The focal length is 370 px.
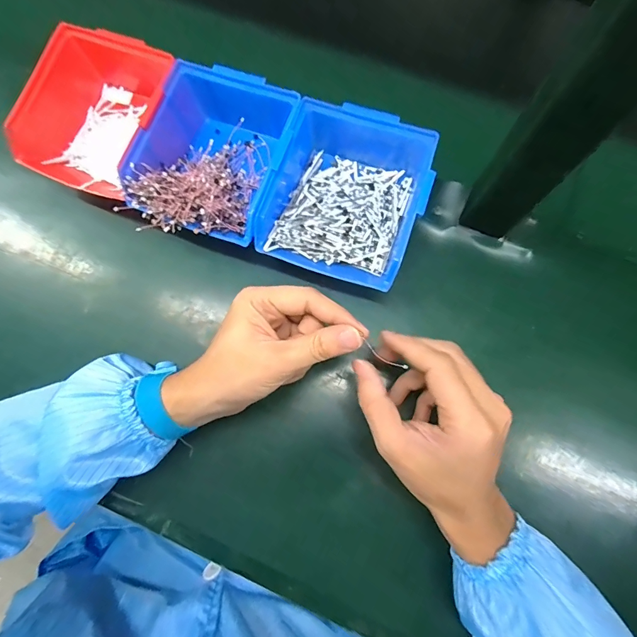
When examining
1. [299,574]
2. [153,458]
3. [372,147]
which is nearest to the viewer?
[153,458]

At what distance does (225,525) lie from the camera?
1.093 feet

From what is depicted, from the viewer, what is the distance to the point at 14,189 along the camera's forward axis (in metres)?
0.391

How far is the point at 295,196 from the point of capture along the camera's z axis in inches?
13.69

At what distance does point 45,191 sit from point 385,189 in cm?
35.1

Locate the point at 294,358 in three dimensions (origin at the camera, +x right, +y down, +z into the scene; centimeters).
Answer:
(-1.6, 2.6, 24.4)

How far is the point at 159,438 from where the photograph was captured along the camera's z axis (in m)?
0.276

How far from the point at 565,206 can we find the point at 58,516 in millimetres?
762

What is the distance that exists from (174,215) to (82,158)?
150 mm

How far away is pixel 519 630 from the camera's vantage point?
0.724ft

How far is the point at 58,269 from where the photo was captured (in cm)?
36.2

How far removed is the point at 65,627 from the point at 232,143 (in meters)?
0.417

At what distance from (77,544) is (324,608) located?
311 mm

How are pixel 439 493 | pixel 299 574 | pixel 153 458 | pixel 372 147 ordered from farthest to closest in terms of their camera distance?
pixel 372 147 → pixel 299 574 → pixel 153 458 → pixel 439 493

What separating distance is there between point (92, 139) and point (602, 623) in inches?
22.77

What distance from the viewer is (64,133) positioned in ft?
1.211

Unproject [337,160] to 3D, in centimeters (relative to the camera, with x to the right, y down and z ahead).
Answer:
(1.9, -15.6, 36.7)

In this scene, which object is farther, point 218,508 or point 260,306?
point 218,508

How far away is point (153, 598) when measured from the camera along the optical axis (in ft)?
1.081

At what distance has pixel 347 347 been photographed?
0.248 metres

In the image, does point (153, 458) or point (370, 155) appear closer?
point (153, 458)

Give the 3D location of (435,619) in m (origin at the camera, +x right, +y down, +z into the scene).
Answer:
(0.092, 0.235, 0.290)

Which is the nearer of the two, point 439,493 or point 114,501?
point 439,493
